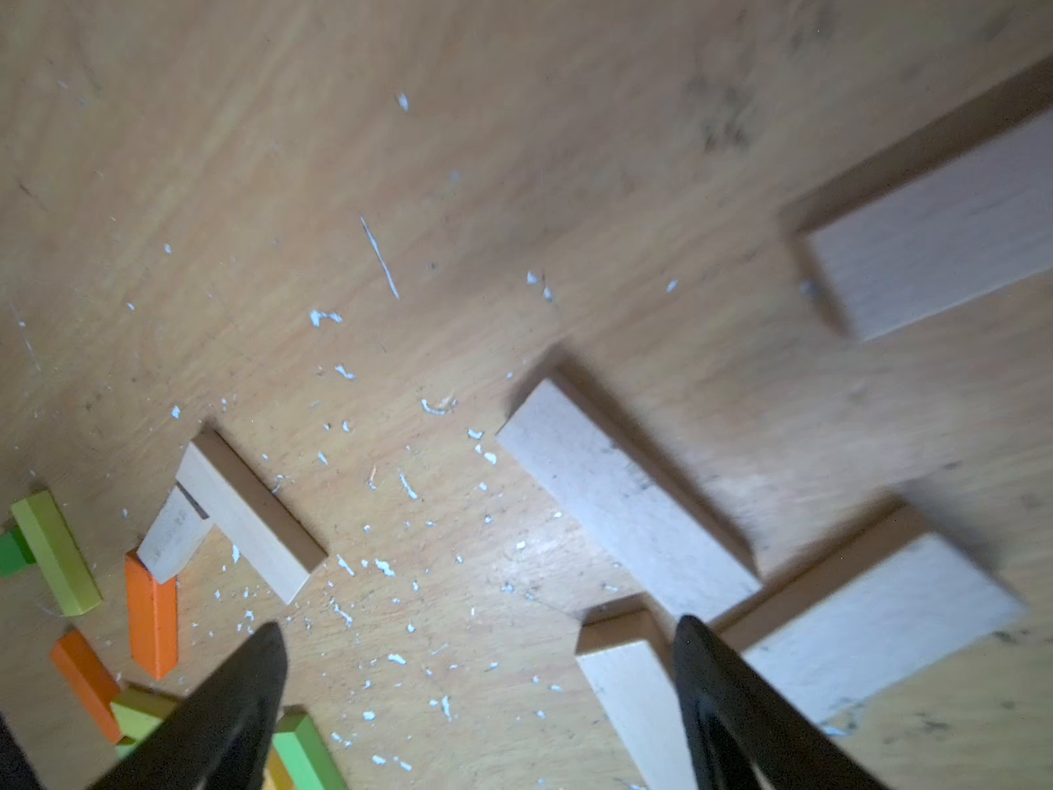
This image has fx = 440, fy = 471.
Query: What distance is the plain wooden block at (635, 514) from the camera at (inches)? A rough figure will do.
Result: approx. 6 in
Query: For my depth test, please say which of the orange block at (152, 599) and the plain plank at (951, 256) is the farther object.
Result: the orange block
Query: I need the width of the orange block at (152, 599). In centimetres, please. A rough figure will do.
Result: approx. 3 cm
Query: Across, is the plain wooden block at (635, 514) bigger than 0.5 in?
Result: yep
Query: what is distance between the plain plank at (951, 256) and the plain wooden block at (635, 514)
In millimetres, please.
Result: approx. 94 mm
